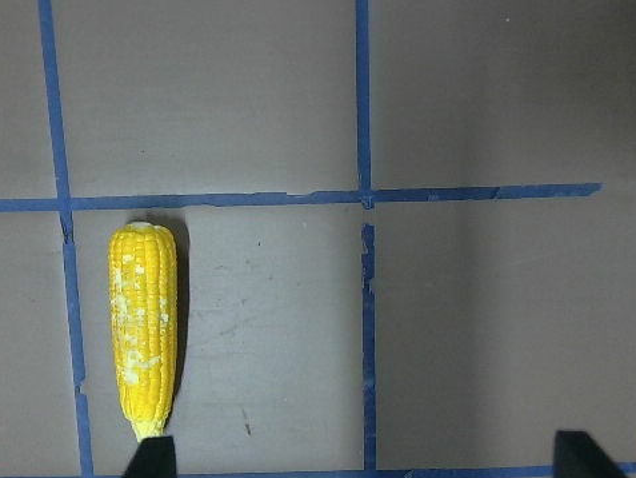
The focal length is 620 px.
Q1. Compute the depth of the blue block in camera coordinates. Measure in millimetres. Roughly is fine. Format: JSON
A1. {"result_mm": null}

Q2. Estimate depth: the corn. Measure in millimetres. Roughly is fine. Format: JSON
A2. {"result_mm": 415}

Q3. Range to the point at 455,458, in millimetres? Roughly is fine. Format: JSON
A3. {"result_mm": 483}

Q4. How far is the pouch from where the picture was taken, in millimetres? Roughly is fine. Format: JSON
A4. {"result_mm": null}

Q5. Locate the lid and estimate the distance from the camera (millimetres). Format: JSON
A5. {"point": null, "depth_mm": null}

